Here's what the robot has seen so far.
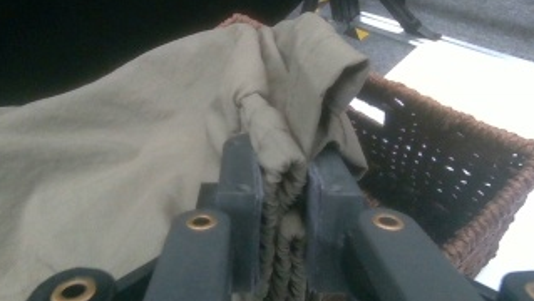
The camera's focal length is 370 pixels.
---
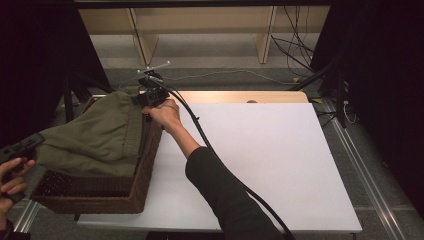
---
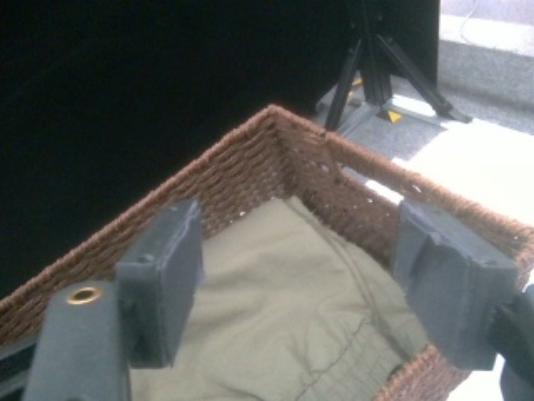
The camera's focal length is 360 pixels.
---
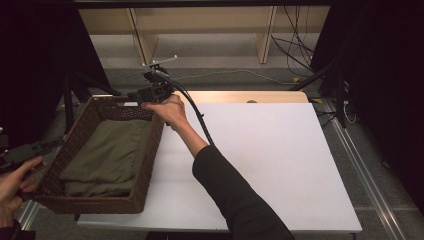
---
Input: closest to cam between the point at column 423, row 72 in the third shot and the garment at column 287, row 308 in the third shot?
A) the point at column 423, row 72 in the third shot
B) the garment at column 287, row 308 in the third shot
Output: B
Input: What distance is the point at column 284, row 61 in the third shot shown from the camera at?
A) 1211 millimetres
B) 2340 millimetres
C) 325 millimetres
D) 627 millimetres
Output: A
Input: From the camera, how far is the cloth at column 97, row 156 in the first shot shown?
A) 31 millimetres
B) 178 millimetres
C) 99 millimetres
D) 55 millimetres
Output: B
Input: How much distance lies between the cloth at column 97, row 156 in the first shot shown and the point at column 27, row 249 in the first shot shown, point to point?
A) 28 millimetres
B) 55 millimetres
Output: B
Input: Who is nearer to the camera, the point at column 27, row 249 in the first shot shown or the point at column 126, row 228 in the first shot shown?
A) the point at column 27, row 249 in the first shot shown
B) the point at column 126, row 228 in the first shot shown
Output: B
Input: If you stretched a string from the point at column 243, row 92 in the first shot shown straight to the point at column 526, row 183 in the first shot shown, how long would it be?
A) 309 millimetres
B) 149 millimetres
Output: B
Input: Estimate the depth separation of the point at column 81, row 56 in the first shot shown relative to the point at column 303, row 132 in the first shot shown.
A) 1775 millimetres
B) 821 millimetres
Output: B
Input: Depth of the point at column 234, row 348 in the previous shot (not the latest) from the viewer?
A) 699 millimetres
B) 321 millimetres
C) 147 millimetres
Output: B
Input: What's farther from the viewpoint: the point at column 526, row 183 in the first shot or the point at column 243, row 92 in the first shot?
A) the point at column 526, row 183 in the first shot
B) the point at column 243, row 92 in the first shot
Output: A
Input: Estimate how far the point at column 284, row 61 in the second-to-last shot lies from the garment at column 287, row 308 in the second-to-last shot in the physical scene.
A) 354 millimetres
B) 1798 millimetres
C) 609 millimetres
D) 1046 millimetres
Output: D
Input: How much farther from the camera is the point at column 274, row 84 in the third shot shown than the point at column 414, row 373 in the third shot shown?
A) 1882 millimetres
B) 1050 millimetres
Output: B
